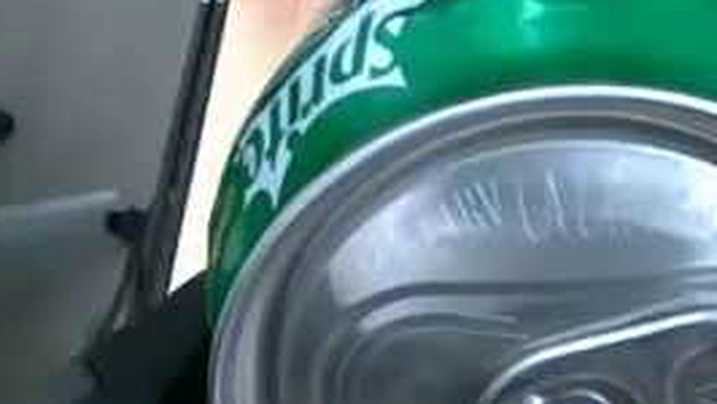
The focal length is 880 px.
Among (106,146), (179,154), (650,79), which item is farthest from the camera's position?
(106,146)

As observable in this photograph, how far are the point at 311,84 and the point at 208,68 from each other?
1.856 feet

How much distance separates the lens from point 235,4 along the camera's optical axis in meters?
0.65

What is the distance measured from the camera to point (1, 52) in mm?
1951

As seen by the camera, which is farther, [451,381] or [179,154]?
[179,154]

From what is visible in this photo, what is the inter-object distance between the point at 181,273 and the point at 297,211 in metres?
0.49

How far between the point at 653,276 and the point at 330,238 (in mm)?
25

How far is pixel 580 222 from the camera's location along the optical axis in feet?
0.22

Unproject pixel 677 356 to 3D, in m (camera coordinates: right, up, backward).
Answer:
(0.025, -0.012, -0.067)

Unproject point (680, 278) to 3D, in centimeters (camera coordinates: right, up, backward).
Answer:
(2.5, -0.6, -6.6)

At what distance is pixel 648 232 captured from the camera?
6.6 cm

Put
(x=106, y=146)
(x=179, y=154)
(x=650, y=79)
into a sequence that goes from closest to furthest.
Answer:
(x=650, y=79), (x=179, y=154), (x=106, y=146)

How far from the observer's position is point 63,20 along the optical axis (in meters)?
1.96

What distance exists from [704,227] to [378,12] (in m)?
0.03

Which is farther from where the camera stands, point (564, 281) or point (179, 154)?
point (179, 154)

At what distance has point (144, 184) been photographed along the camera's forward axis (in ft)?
5.54

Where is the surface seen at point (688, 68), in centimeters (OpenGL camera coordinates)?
(2.5, 1.0, -6.3)

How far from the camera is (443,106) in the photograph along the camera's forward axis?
0.06 metres

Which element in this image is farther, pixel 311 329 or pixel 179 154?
pixel 179 154

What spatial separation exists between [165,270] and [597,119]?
1.660 feet

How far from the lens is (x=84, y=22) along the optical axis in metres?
1.94

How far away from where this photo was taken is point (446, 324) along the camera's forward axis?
7.0cm
